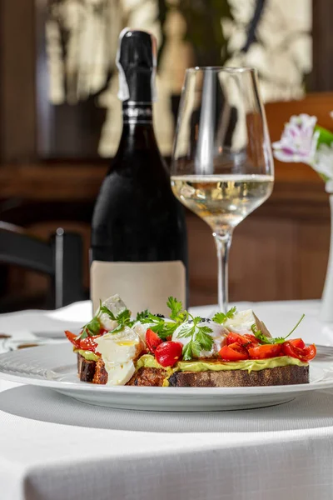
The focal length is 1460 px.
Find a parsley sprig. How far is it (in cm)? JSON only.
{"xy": [96, 322], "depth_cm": 109.4}
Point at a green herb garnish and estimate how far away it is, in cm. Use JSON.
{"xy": [270, 338], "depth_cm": 103.8}
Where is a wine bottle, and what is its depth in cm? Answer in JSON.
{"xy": [138, 198], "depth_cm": 154.0}
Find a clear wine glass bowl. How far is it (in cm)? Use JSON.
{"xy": [221, 153], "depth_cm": 136.0}
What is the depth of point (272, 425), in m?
0.985
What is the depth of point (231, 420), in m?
1.001
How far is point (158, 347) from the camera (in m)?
1.016
